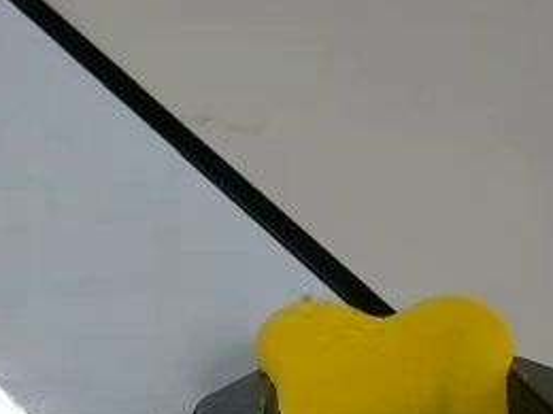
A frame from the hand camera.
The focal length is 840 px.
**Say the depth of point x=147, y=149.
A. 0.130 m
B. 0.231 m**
A

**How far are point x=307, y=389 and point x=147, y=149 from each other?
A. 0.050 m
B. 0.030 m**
A

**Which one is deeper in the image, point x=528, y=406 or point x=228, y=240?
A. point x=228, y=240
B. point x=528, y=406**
A

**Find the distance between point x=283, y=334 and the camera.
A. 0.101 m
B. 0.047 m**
A

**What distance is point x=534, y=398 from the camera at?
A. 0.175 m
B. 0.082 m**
B

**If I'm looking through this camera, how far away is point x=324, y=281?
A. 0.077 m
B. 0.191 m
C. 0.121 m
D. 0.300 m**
C

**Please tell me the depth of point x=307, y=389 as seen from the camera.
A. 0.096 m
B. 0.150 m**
A

